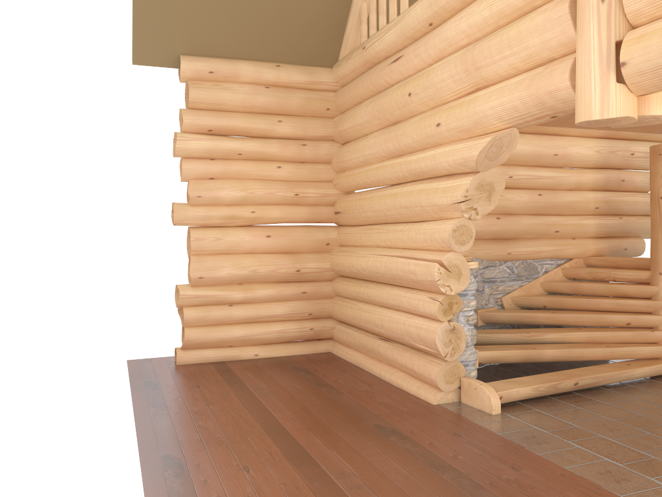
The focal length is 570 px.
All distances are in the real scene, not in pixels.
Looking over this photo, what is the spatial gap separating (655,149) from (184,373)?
676 cm

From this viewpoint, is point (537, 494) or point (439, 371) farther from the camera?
point (439, 371)

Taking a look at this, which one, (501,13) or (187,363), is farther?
(187,363)

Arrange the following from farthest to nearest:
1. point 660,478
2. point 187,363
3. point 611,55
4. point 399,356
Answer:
point 187,363, point 399,356, point 660,478, point 611,55

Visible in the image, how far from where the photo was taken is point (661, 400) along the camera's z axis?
6.16 meters

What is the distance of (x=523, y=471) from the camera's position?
14.4 ft

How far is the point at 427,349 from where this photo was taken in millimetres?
6316

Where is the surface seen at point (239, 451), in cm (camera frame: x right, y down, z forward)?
(-78, 172, 486)

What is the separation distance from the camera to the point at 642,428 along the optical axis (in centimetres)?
528

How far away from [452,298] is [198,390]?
3166mm

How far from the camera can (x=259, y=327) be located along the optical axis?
8557 millimetres

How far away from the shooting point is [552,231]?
808cm

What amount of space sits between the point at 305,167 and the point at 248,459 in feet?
16.5

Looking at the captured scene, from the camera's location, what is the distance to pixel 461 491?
4.05 meters

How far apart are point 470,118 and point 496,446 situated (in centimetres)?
297

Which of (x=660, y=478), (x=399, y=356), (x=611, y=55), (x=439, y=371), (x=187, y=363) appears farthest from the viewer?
(x=187, y=363)

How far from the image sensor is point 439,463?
15.0 feet

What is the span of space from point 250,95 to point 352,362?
4.10m

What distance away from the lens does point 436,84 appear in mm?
6010

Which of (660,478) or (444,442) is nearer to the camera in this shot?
(660,478)

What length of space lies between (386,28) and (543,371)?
15.9 feet

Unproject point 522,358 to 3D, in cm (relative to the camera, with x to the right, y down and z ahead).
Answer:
(222, 127, 665)

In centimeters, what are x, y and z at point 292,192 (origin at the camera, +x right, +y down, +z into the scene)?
(-58, -84, 860)
